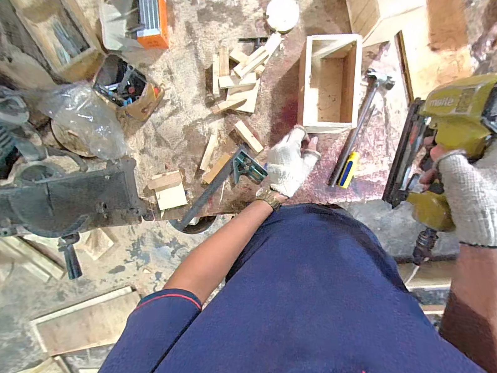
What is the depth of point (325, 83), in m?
0.46
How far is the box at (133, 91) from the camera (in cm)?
54.2
